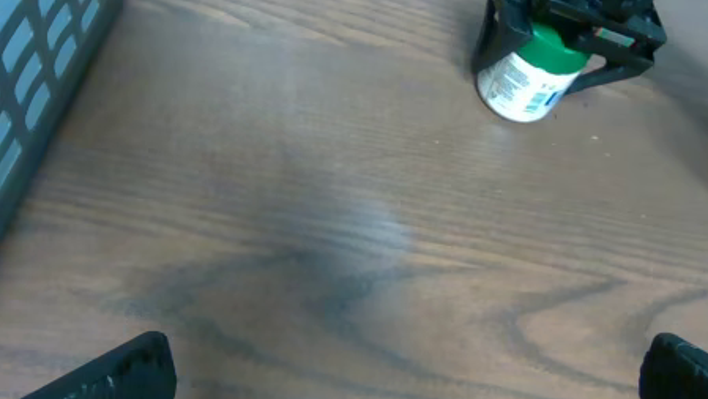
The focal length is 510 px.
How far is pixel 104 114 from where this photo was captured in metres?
0.339

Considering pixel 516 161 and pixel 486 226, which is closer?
pixel 486 226

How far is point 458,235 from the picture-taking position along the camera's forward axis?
345mm

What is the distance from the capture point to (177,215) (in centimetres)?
31.6

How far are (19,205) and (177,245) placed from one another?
8.7 cm

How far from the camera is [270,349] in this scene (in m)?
0.290

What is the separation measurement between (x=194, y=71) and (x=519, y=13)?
22.7cm

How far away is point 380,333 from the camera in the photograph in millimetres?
305

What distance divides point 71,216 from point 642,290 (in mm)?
373

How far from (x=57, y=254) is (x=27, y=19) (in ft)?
0.404

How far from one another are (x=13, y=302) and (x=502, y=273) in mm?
278

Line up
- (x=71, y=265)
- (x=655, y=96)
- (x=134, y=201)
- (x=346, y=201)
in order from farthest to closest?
1. (x=655, y=96)
2. (x=346, y=201)
3. (x=134, y=201)
4. (x=71, y=265)

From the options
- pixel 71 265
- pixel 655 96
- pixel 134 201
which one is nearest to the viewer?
pixel 71 265

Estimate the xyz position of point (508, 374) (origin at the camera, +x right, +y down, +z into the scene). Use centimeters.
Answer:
(9.4, 10.6, 30.6)

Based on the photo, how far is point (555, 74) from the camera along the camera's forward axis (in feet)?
1.137

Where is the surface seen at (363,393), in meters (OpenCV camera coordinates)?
(0.006, 0.107, 0.287)

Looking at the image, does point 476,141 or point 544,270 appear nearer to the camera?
point 544,270

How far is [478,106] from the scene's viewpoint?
1.328 feet

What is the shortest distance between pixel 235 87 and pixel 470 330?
23.0 centimetres

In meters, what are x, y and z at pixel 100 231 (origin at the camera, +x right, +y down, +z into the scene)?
(-0.142, 0.018, 0.304)

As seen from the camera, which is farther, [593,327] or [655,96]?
[655,96]

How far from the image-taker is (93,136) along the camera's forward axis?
13.00 inches

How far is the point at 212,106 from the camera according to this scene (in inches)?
14.05
